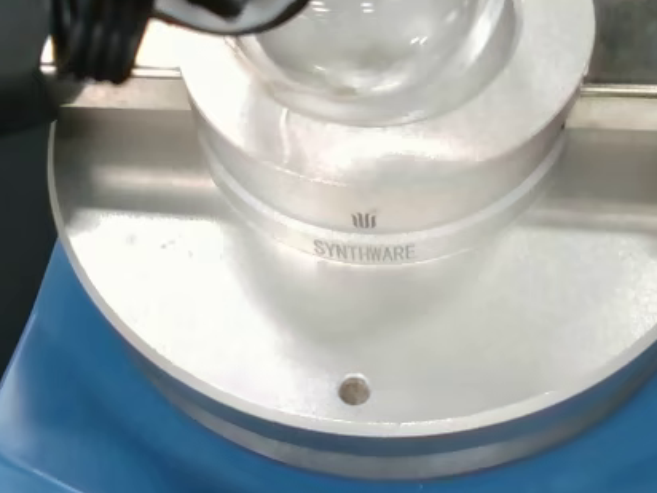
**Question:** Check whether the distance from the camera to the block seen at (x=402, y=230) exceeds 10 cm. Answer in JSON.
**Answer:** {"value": true}

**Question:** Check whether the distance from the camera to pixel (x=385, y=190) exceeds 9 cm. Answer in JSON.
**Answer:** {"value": true}

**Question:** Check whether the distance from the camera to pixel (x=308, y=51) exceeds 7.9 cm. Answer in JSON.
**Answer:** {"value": true}

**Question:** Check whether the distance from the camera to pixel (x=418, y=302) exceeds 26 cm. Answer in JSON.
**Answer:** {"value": false}

